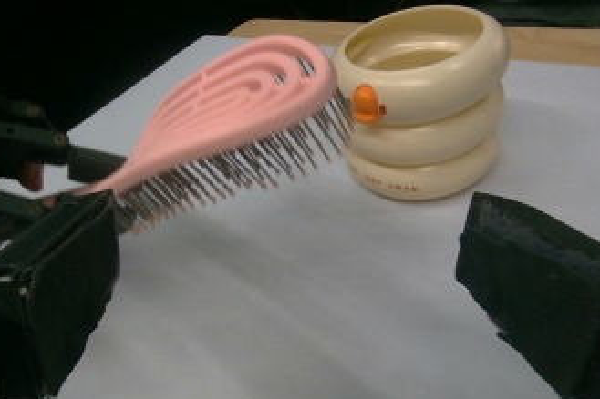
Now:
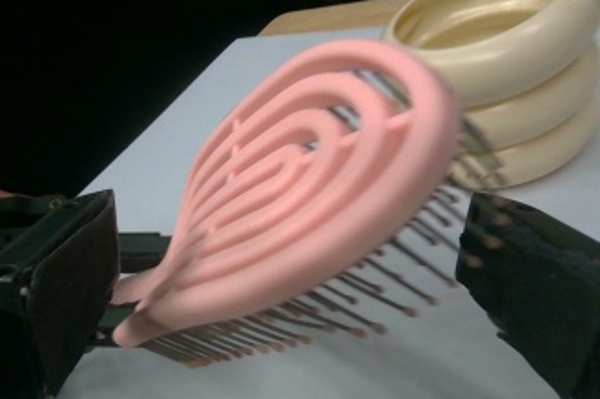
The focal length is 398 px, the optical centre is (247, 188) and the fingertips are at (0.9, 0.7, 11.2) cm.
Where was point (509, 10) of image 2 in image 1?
[441, 49]
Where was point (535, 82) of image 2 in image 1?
[451, 111]
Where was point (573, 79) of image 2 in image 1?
[481, 113]
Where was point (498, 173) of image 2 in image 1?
[417, 187]
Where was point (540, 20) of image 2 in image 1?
[460, 60]
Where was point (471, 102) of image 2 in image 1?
[400, 120]
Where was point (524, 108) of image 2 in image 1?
[442, 132]
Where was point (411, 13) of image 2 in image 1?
[361, 38]
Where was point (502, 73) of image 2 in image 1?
[426, 99]
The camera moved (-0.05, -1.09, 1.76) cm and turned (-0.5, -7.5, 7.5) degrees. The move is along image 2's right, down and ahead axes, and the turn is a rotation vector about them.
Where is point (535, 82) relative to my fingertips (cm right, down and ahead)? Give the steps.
Same point in image 1: (451, 111)
Lens distortion: small
With the camera's turn undone = (451, 111) rotated by (0.5, 7.5, -7.5) degrees = (509, 69)
Disparity in x = 509 - 535 = -26 px
Pixels from centre = 509 - 247 = 262 px
Depth = (focal length * move right - pixels from centre * move ahead) / disparity = (398 * (-0.05) - 262 * 1.76) / (-26) = (-19.9 - 461.12) / (-26) = -481.02 / (-26) = 18.5 cm
Right of the camera = (x - centre x) * depth / focal length = (535 - 247) * 18.5 / 398 = 13.4 cm
Down from the camera = (y - centre y) * depth / focal length = (82 - 188) * 18.5 / 398 = -4.9 cm
From the fingertips = (right, down, depth) - fingertips = (13.4, -4.9, 18.5) - (0.9, 0.7, 11.2) = (12.5, -5.6, 7.3) cm
Between the fingers? no
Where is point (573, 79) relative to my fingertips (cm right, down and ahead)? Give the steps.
Same point in image 1: (481, 113)
Lens distortion: small
With the camera's turn undone = (481, 113) rotated by (0.5, 7.5, -7.5) degrees = (544, 66)
Disparity in x = 544 - 573 = -29 px
Pixels from centre = 544 - 247 = 297 px
Depth = (focal length * move right - pixels from centre * move ahead) / disparity = (398 * (-0.05) - 297 * 1.76) / (-29) = (-19.9 - 522.72) / (-29) = -542.62 / (-29) = 18.7 cm
Right of the camera ≈ 15.5 cm
Down from the camera ≈ -5.2 cm
From the fingertips = (right, down, depth) - fingertips = (15.5, -5.2, 18.7) - (0.9, 0.7, 11.2) = (14.6, -5.9, 7.5) cm
Between the fingers? no
